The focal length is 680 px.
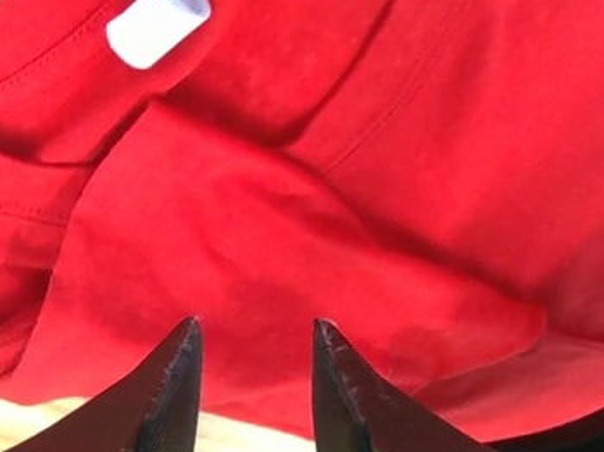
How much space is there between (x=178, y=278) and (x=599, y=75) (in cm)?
15.1

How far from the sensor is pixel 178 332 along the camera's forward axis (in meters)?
0.13

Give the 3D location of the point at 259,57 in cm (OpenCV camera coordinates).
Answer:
(-1.2, -4.8, 19.5)

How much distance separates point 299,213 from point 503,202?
0.08 m

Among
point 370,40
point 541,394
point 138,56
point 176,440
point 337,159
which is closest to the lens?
point 176,440

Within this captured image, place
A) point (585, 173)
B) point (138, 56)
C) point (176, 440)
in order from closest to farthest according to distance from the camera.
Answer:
point (176, 440) < point (138, 56) < point (585, 173)

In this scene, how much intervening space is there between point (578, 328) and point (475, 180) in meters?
0.11

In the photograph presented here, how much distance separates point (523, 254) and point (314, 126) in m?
0.11

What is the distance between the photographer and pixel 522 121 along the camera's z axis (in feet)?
0.74

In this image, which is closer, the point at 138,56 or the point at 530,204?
the point at 138,56

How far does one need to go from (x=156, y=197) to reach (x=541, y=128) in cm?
12.9

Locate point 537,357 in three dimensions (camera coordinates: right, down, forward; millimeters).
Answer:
(105, 59, 306)

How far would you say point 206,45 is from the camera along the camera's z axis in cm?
17.3

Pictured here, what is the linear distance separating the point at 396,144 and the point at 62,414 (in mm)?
176

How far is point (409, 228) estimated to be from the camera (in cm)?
24.6

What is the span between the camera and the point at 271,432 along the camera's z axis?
1.019 ft

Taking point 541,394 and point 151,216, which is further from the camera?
point 541,394

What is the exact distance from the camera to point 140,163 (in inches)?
7.49

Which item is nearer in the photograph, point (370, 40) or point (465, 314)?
point (370, 40)

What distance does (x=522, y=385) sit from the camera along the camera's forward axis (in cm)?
32.0

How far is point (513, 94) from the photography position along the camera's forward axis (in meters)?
0.22

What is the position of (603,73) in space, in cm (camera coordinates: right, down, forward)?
(9.6, -4.9, 22.3)

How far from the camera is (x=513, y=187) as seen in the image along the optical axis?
0.24 m
